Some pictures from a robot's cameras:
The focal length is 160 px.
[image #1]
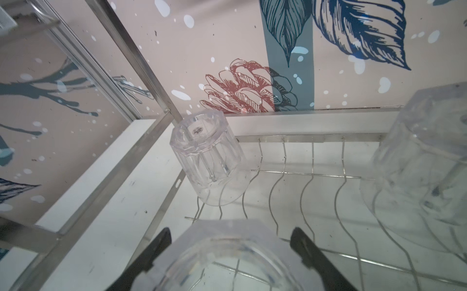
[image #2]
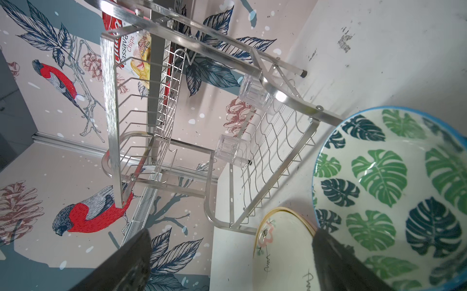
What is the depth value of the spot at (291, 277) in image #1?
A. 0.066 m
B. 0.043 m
A. 0.066 m
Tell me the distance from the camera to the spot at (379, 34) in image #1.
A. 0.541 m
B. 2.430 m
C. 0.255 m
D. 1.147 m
C. 0.255 m
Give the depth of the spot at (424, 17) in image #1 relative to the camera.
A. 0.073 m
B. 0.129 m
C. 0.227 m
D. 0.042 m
C. 0.227 m
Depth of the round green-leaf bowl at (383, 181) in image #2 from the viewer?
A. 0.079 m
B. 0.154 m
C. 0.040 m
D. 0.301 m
B. 0.154 m
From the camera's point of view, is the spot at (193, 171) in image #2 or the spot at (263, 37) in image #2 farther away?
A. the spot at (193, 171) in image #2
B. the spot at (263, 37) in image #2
A. the spot at (193, 171) in image #2
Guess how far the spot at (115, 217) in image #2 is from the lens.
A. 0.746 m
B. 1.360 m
A. 0.746 m
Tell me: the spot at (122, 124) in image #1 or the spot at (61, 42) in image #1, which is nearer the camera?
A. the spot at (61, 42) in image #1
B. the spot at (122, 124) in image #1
A. the spot at (61, 42) in image #1
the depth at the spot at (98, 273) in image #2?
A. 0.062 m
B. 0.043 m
A. 0.062 m
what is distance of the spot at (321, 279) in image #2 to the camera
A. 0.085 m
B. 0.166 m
A. 0.085 m
